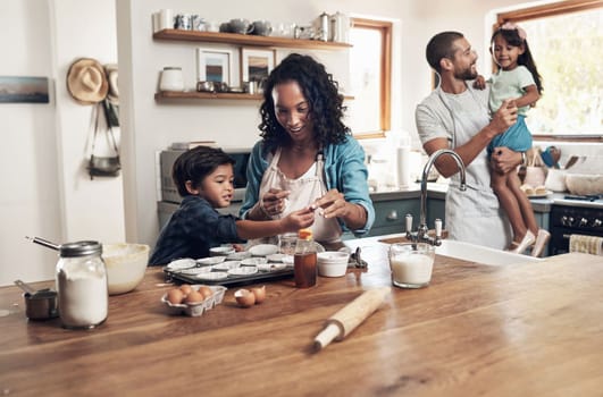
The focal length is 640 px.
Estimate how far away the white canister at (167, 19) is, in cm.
394.9
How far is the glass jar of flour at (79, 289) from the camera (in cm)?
137.9
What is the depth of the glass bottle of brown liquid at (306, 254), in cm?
173.8
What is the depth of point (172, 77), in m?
4.031
